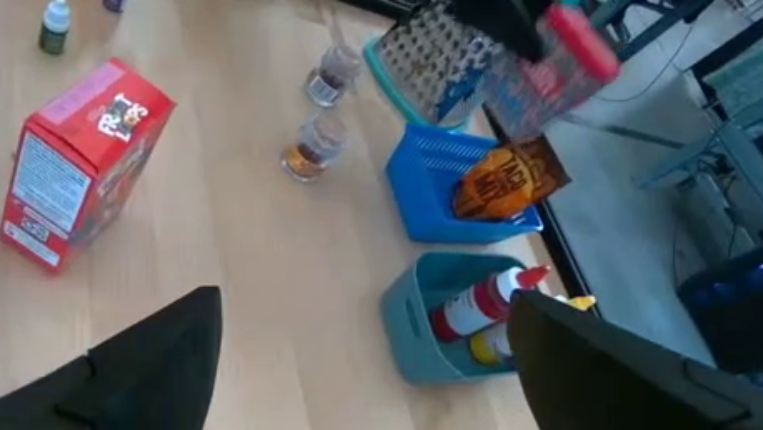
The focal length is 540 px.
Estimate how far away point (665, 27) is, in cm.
350.3
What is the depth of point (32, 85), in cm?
40.1
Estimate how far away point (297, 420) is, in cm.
37.7
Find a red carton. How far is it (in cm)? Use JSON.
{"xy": [85, 162], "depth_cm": 25.7}
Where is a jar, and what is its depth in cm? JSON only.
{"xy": [570, 45], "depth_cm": 38.2}
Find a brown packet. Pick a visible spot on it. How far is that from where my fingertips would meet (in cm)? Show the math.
Where the fingertips would meet: at (374, 312), depth ~ 10.9 cm
Brown packet: at (508, 184), depth ~ 54.3 cm
Ahead = object depth - fingertip depth = 54.3 - 10.9 = 43.4 cm
Right of the fingertips ~ 17.7 cm
Down from the fingertips ~ -5.5 cm
Total distance = sqrt(ahead**2 + right**2 + down**2) = sqrt(43.4**2 + 17.7**2 + (-5.5)**2) = 47.2 cm
